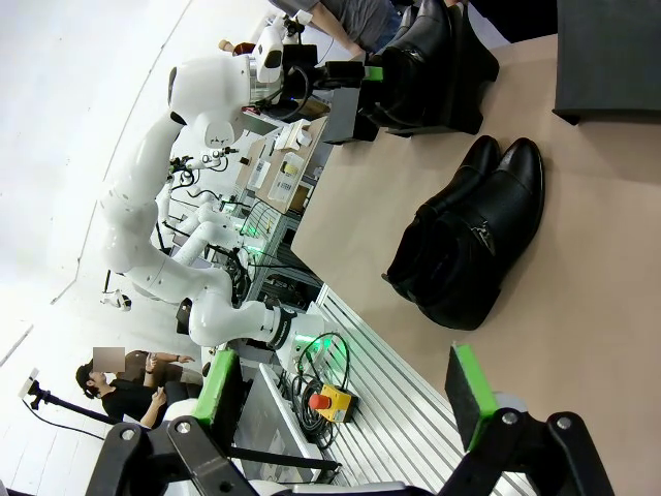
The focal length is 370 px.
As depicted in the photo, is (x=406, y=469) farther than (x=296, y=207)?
No

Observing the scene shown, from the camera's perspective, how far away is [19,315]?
9.263 ft

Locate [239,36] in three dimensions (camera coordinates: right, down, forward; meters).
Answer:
(-0.980, -2.325, 3.429)

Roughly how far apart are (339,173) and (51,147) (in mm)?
3914

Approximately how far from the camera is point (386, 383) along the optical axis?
796mm

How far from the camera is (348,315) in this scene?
3.414 feet

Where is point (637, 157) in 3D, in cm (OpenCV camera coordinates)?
(34.3, -10.9, 30.6)

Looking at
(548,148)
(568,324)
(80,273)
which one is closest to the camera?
(568,324)

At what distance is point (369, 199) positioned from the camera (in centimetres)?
86.1

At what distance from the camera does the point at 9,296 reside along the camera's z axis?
295.2cm

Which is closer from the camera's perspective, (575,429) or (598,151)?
(575,429)

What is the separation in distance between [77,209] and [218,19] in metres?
2.62

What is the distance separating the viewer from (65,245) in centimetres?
361.4

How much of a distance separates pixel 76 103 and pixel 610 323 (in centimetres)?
450.8

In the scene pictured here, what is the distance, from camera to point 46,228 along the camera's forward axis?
137.37 inches

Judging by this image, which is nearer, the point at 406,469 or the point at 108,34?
the point at 406,469

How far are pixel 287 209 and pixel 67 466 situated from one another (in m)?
2.31

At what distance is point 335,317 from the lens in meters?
1.10

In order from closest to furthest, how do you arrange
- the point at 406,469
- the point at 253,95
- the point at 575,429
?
the point at 575,429
the point at 253,95
the point at 406,469

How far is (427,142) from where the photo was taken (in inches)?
28.50

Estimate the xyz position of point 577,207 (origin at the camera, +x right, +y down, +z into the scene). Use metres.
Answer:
(0.292, -0.057, 0.373)

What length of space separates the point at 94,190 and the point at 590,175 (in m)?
4.40

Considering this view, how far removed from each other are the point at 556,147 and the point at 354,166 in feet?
2.07
